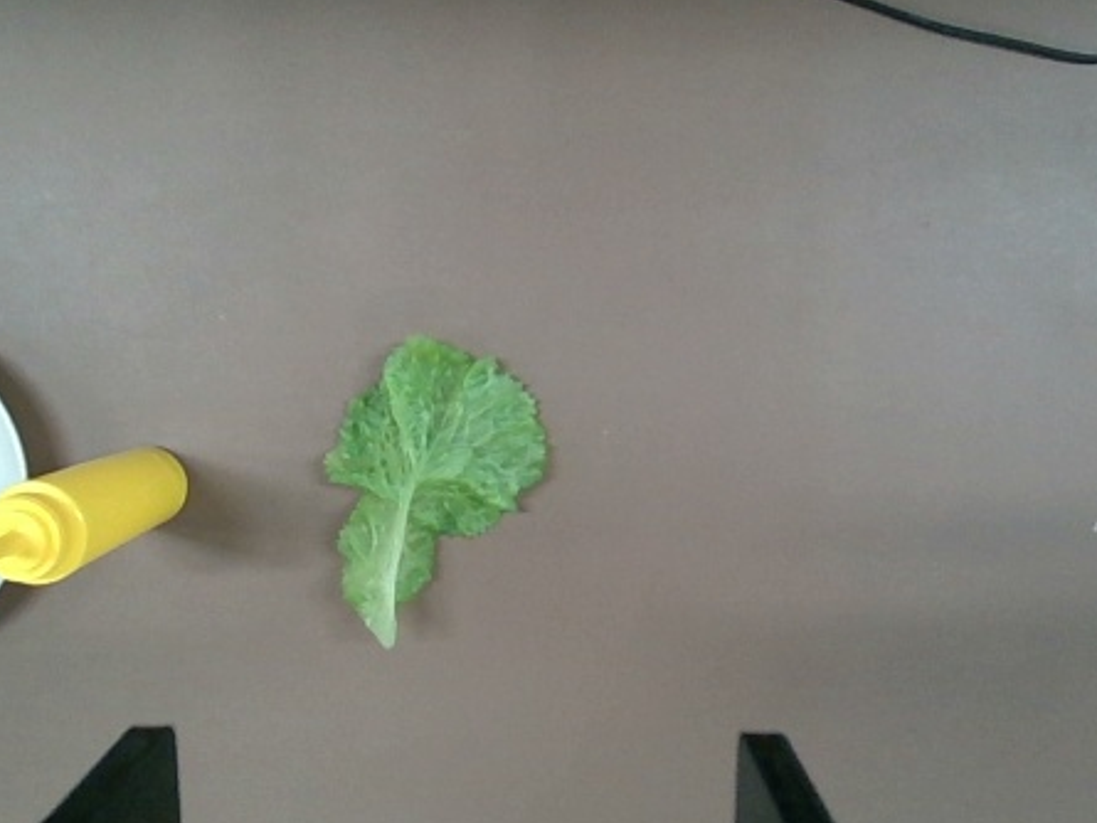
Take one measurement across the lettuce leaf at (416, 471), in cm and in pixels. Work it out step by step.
Physical span ≈ 14.4 cm
Opposite edges: (341, 556), (507, 370)
Span in pixels = sqrt((507 - 341)^2 + (556 - 370)^2) = 249 px
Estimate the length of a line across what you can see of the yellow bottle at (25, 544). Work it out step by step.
Physical span ≈ 4.5 cm
Opposite edges: (17, 485), (32, 584)
Span in pixels = sqrt((32 - 17)^2 + (584 - 485)^2) = 100 px
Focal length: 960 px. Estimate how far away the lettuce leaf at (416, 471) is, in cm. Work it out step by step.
Depth = focal length * physical span / span in pixels = 960 * 14.4 / 249 = 55.5 cm
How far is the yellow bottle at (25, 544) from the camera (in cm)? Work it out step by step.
Depth = focal length * physical span / span in pixels = 960 * 4.5 / 100 = 43.2 cm
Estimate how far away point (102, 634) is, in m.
0.574
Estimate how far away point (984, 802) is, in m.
0.577
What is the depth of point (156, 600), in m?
0.573
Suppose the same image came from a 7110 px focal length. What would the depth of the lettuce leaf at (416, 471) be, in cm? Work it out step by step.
Depth = focal length * physical span / span in pixels = 7110 * 14.4 / 249 = 411.2 cm
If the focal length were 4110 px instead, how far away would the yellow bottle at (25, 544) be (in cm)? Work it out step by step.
Depth = focal length * physical span / span in pixels = 4110 * 4.5 / 100 = 184.9 cm
